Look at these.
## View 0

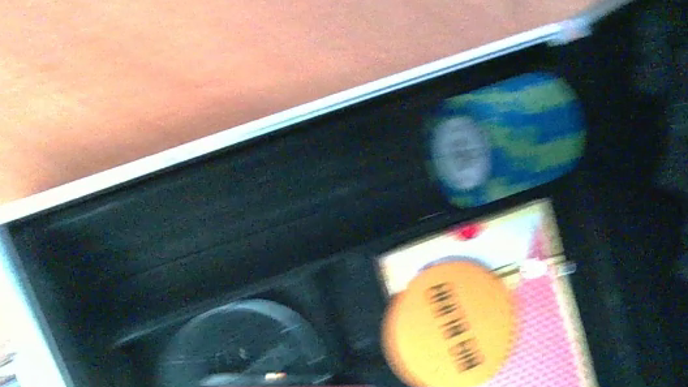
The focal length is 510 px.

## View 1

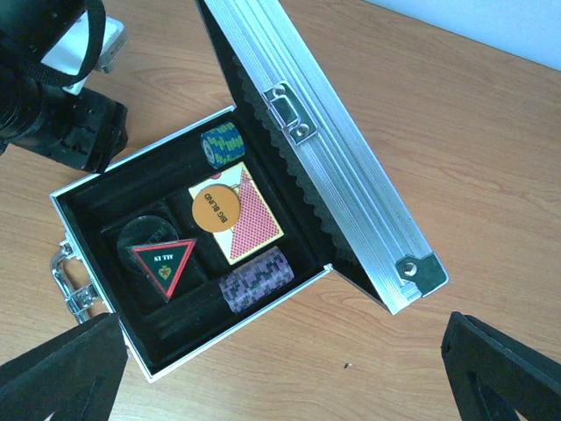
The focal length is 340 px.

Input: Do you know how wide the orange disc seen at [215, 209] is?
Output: For the orange disc seen at [215, 209], the width is 4.9 cm.
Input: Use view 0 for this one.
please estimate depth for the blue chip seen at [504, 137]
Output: The z-distance from the camera to the blue chip seen at [504, 137] is 17.2 cm.
